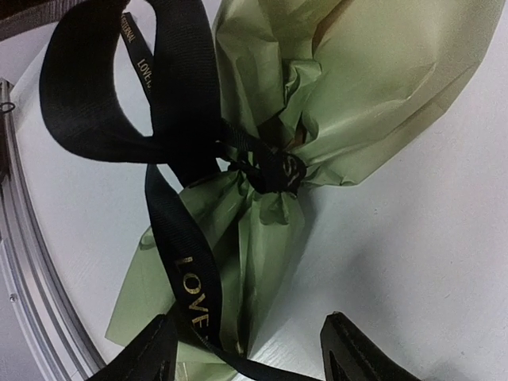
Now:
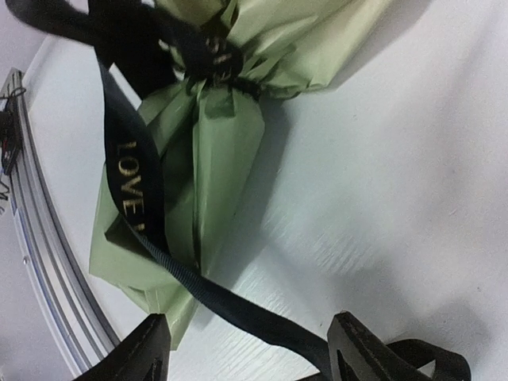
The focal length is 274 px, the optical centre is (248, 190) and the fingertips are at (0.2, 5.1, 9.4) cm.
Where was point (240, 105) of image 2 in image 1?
[289, 208]
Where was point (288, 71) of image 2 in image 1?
[327, 169]
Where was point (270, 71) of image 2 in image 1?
[314, 172]
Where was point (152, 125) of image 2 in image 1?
[204, 222]
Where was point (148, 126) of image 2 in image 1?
[200, 225]
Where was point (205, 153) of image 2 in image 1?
[258, 256]
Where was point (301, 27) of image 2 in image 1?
[356, 147]
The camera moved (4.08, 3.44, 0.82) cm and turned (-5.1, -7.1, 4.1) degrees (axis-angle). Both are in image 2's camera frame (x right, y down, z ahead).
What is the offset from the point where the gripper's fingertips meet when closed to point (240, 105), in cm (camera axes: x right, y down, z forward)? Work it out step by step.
Same point in image 1: (289, 208)
Lens distortion: small
Corrected for the turn = (289, 208) rotated by (5.1, 7.1, -4.1) degrees = (325, 179)
Disparity in x = 325 − 240 = 85 px
Pixels from centre = 325 − 248 = 77 px
Depth = (focal length × move right − pixels from centre × move ahead) ÷ disparity = (274 × 4.08 − 77 × 0.82) ÷ 85 = (1117.92 − 63.14) ÷ 85 = 1054.78 ÷ 85 = 12.4 cm
Right of the camera = (x − centre x) × depth ÷ focal length = (240 − 248) × 12.4 ÷ 274 = -0.4 cm
Down from the camera = (y − centre y) × depth ÷ focal length = (105 − 190) × 12.4 ÷ 274 = -3.8 cm
Offset = (right, down, depth) − fingertips = (-0.4, -3.8, 12.4) − (0.2, 5.1, 9.4) = (-0.6, -8.9, 3.0) cm
If I closed now, would that point be between the fingertips? no
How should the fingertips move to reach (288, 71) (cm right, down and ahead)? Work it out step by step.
Same point in image 1: (327, 169)
Lens distortion: small
Corrected for the turn = (327, 169) rotated by (5.1, 7.1, -4.1) degrees = (364, 135)
Disparity in x = 364 − 288 = 76 px
Pixels from centre = 364 − 248 = 116 px
Depth = (focal length × move right − pixels from centre × move ahead) ÷ disparity = (274 × 4.08 − 116 × 0.82) ÷ 76 = (1117.92 − 95.12) ÷ 76 = 1022.8 ÷ 76 = 13.5 cm
Right of the camera ≈ 2.1 cm
Down from the camera ≈ -6.3 cm
Offset = (right, down, depth) − fingertips = (2.1, -6.3, 13.5) − (0.2, 5.1, 9.4) = (1.9, -11.4, 4.1) cm
If I closed now, would that point be between the fingertips? no
